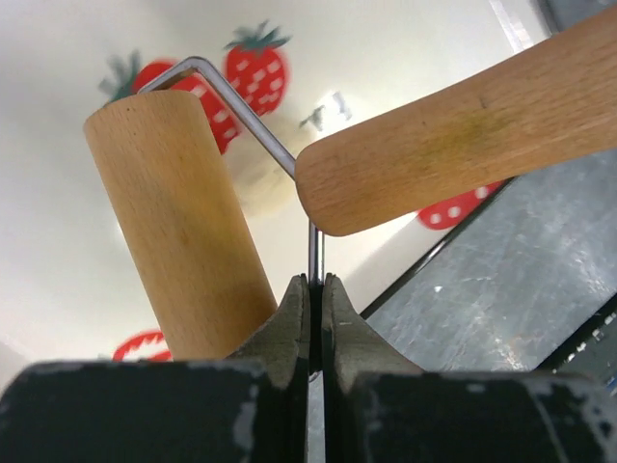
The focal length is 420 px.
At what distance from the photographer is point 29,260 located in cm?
20.5

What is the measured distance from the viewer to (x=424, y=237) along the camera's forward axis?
0.833 feet

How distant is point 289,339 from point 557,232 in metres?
0.274

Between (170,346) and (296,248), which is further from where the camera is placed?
(296,248)

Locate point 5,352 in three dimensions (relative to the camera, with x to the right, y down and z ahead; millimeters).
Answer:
(-153, 61, 214)

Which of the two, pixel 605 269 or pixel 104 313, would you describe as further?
pixel 605 269

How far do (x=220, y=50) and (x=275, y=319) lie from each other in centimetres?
15.0

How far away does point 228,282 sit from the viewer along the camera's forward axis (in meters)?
0.134

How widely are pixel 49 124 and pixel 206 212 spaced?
110mm

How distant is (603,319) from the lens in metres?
0.331

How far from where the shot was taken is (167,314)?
0.136 m

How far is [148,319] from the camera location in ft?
0.748

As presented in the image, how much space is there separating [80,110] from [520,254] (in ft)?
0.917

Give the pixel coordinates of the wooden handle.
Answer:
(505, 117)

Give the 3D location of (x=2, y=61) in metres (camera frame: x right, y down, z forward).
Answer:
(-0.130, -0.072, 0.181)

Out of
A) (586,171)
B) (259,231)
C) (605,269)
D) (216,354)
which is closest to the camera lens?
(216,354)

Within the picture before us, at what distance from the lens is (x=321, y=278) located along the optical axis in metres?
0.135

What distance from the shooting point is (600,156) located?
0.284 m
